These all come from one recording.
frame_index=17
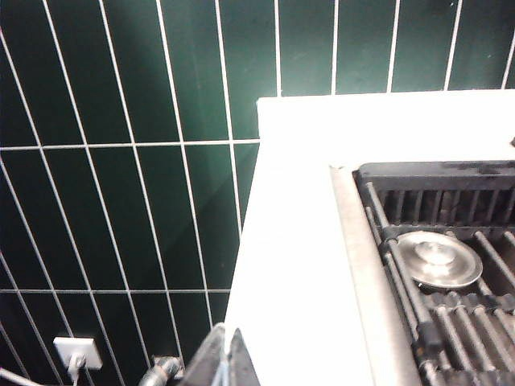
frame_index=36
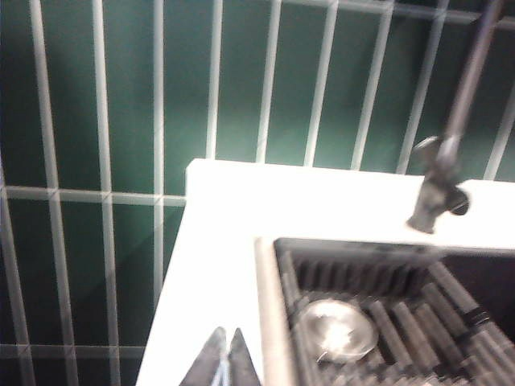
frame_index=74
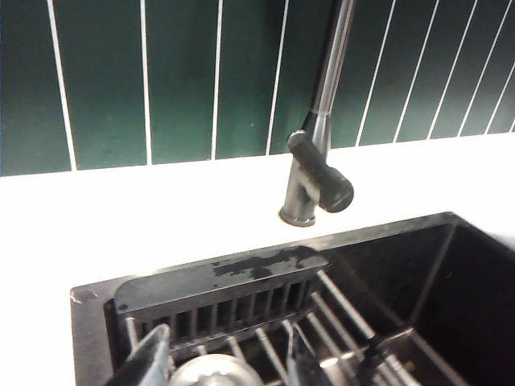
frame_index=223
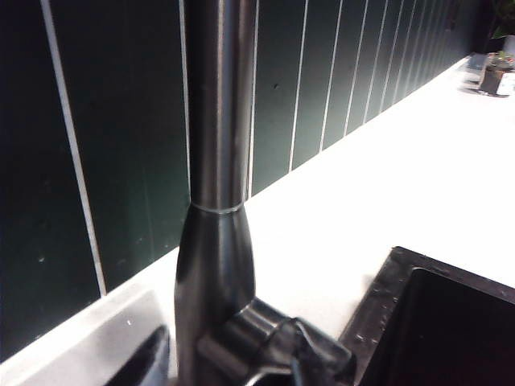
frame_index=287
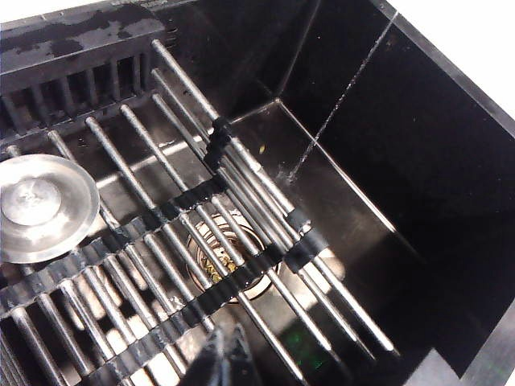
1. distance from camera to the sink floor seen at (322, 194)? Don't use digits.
fifty-two centimetres
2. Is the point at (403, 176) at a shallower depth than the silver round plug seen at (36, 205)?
nope
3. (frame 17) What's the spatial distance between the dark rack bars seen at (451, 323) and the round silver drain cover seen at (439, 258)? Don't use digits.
seven centimetres
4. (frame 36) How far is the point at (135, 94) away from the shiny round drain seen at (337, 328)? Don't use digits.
forty-one centimetres
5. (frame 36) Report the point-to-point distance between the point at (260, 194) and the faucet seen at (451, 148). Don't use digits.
twenty-eight centimetres
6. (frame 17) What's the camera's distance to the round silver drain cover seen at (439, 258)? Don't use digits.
thirty-six centimetres
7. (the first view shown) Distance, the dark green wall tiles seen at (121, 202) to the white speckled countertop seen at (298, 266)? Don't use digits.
forty-four centimetres
